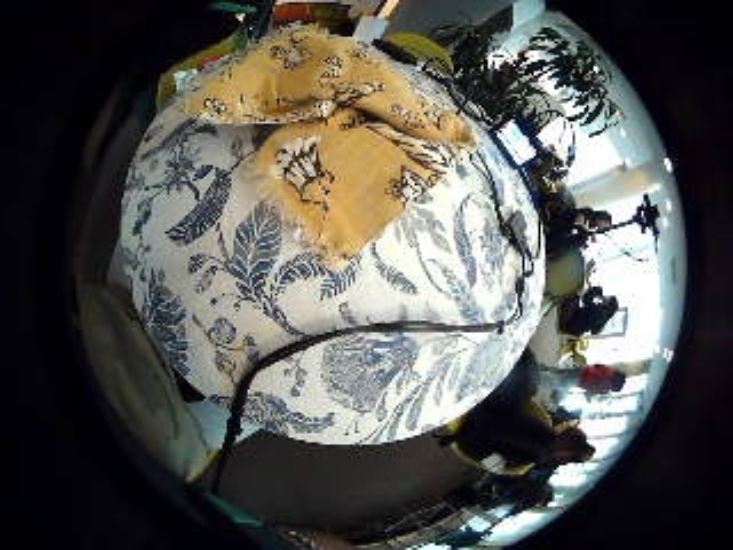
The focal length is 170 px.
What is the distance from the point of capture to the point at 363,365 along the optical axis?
12.8 cm

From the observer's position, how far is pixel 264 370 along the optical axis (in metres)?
0.100

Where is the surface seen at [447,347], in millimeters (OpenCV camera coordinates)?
(80, 87, 162)

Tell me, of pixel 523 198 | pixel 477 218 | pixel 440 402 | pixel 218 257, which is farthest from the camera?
pixel 523 198

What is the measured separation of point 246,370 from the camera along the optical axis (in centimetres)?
9.4

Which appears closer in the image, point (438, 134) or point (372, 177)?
point (372, 177)

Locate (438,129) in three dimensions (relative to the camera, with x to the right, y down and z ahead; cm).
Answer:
(8.2, -16.7, 16.9)

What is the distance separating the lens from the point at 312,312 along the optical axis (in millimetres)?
120

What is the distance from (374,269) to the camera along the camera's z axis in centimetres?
14.5

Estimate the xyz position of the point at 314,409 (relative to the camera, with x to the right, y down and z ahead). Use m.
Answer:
(-0.045, 0.114, 0.107)

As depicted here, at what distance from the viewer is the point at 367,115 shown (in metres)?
0.145

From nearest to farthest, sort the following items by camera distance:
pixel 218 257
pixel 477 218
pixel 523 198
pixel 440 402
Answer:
pixel 218 257 → pixel 440 402 → pixel 477 218 → pixel 523 198

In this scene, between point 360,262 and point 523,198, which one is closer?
point 360,262

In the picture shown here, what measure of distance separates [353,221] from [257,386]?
0.145m

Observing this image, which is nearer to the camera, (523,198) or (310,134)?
(310,134)

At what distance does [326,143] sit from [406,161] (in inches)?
2.44

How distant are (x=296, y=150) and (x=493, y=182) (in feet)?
0.894

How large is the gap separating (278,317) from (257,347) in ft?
0.090

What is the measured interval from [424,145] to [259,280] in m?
0.156

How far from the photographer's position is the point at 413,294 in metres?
0.156

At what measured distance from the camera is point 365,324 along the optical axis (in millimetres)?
134

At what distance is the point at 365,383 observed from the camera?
0.413 ft

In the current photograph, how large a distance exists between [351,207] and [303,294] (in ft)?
0.239
